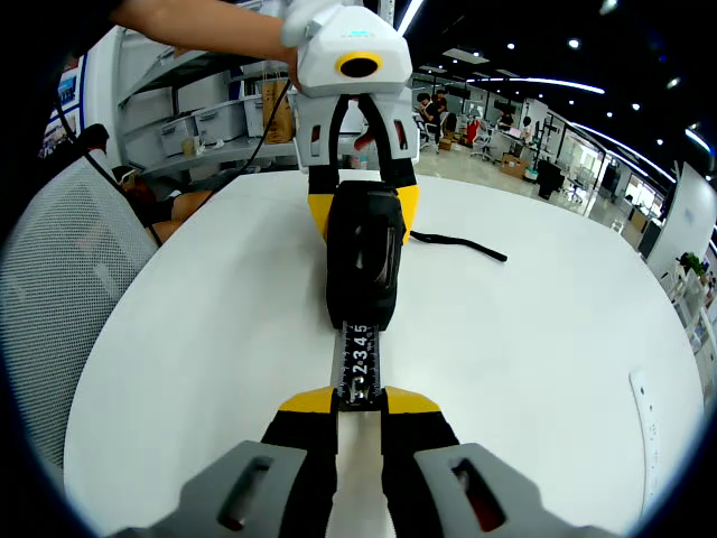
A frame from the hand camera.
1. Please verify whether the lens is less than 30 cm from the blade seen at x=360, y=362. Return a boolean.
true
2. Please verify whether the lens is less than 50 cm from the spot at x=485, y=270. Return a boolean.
true
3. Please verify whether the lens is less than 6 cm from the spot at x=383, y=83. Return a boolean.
false
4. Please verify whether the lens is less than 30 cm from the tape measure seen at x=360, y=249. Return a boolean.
true
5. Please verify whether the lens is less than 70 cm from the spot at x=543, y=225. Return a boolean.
true
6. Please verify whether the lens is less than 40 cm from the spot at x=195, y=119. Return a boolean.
false
